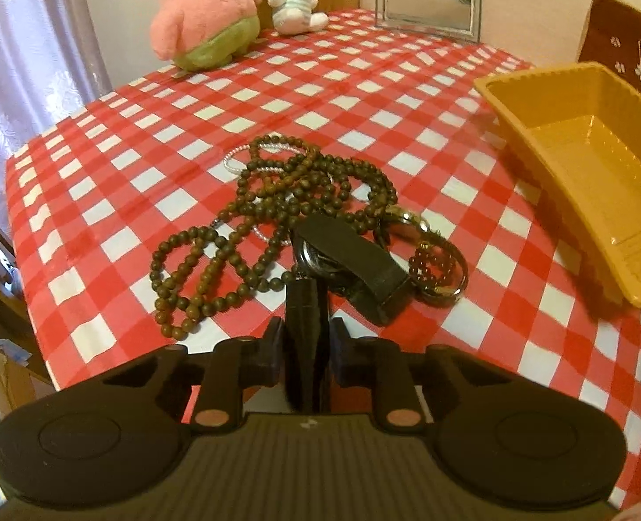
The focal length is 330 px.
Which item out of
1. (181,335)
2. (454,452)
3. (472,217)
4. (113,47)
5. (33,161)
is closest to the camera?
(454,452)

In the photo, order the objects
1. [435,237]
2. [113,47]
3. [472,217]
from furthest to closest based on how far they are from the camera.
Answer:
[113,47] > [472,217] > [435,237]

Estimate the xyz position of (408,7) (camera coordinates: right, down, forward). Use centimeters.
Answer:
(18.1, -49.3, 48.4)

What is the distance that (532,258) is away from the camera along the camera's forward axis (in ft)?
0.69

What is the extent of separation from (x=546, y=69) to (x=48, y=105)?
1472 millimetres

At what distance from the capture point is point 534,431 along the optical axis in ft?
0.16

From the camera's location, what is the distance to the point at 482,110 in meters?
0.34

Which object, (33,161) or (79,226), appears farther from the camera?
(33,161)

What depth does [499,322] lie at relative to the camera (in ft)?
0.59

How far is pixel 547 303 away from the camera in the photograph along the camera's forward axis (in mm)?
186

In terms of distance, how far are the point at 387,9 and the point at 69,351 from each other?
2.323 ft

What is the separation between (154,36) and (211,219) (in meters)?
0.31

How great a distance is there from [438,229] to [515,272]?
0.07 meters

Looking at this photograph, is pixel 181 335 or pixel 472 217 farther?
pixel 472 217

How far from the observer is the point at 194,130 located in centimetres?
30.5

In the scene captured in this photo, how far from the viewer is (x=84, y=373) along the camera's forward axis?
0.15 meters

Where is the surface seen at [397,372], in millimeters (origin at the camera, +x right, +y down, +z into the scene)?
(21, 30, 82)

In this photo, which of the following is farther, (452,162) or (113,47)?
(113,47)

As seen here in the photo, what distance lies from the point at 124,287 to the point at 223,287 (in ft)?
0.23

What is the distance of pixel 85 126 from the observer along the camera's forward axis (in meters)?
0.33

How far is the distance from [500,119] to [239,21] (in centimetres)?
37.4

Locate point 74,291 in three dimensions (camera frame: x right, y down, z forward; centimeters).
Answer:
(-17.5, 2.5, 18.5)

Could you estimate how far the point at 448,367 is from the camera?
3.20 inches
